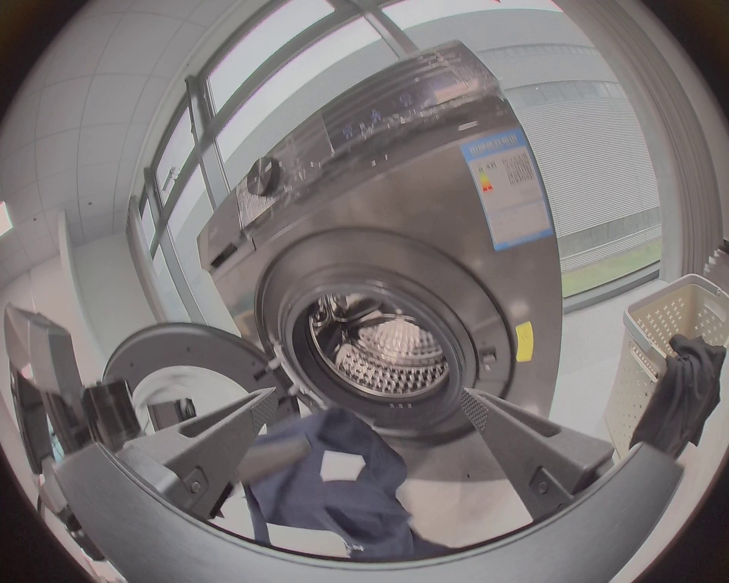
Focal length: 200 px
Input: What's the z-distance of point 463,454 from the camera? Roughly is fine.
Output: About 31 cm
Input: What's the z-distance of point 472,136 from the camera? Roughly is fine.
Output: About 14 cm
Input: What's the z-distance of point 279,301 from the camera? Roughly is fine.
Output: About 33 cm
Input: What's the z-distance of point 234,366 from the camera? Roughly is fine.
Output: About 32 cm
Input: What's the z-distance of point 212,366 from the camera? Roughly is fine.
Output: About 30 cm
